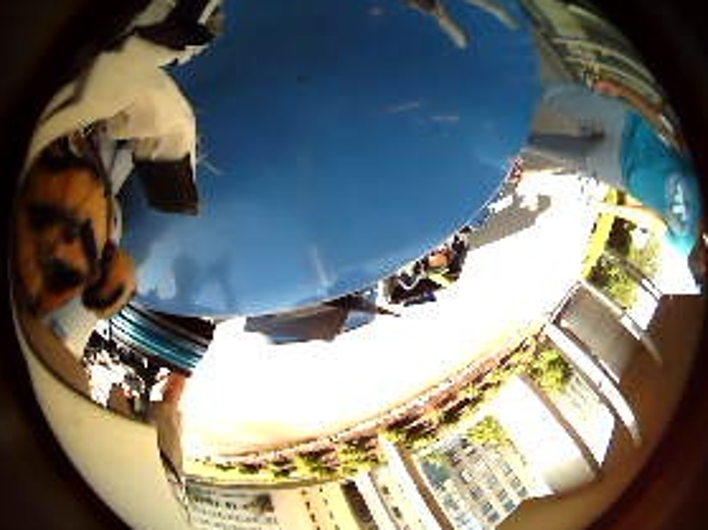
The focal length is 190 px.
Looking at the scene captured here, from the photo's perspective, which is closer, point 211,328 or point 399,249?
point 399,249

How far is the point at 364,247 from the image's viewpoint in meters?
0.251

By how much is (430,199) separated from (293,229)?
0.609ft

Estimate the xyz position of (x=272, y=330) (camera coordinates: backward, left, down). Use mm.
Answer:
(-645, 292, 239)

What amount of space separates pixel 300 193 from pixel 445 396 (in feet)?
18.072

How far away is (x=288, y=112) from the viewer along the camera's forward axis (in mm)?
144

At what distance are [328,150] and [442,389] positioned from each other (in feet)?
17.708

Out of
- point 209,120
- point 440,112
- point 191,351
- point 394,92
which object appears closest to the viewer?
point 209,120

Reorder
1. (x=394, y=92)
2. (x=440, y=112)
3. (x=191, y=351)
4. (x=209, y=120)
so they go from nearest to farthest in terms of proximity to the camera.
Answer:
1. (x=209, y=120)
2. (x=394, y=92)
3. (x=440, y=112)
4. (x=191, y=351)

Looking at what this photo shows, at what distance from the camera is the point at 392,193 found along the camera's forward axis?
0.736ft

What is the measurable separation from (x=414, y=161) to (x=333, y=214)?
0.397 feet

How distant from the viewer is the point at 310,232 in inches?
8.50

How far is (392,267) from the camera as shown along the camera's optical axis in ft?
0.944

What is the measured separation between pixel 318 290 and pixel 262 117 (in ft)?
0.709

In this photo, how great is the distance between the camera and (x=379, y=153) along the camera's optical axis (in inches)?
7.59

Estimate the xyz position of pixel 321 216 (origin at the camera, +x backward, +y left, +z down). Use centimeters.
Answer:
(-21.0, 3.7, -5.4)

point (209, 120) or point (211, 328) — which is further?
point (211, 328)

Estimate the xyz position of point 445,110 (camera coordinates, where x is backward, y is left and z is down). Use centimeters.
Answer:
(-18.3, -11.6, -19.5)

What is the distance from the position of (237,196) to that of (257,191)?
0.022 meters

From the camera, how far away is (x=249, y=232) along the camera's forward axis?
19.1cm

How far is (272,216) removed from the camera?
192mm

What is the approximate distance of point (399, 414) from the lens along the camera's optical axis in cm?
377.2
